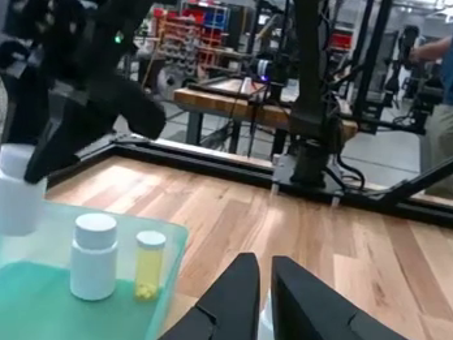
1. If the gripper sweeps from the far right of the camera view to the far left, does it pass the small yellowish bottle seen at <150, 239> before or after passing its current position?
After.
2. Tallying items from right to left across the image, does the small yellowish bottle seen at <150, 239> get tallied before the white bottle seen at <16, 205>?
Yes.
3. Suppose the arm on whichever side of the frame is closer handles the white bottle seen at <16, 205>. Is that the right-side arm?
No.
